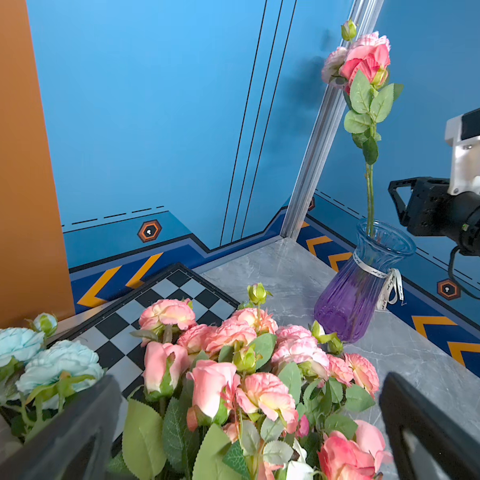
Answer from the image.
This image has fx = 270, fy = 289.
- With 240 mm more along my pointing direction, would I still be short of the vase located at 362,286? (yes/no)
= Yes.
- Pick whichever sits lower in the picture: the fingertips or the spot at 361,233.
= The fingertips.
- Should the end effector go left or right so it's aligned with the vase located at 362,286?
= right
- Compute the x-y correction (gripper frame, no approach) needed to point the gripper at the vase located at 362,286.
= Right 197 mm / down 205 mm.
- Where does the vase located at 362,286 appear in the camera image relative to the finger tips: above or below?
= Above.
